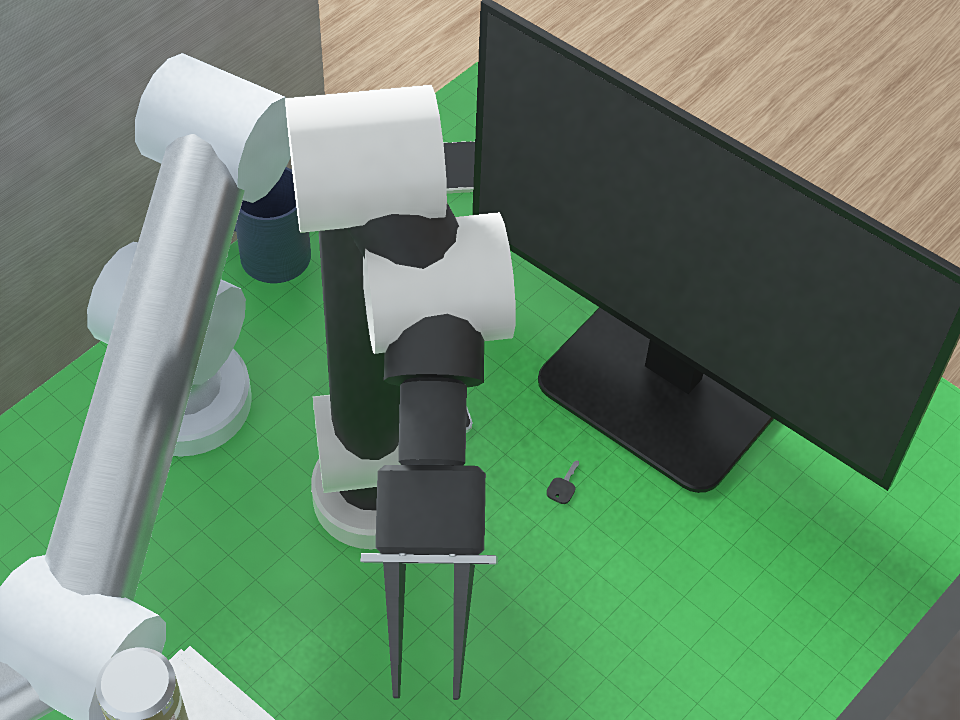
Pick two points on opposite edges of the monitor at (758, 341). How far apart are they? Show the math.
Real size ≈ 50.3 cm
Edge pixels: (474, 179), (916, 431)
Size in pixels = √((916 − 474)² + (431 − 179)²) = 509 px
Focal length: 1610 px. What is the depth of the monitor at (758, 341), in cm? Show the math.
Depth = focal length × real size ÷ size in pixels = 1610 × 50.3 ÷ 509 = 159.1 cm
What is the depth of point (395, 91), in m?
1.067
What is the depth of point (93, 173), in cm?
198.6
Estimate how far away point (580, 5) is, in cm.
317.7
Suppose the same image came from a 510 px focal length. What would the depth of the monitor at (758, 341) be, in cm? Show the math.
Depth = focal length × real size ÷ size in pixels = 510 × 50.3 ÷ 509 = 50.4 cm
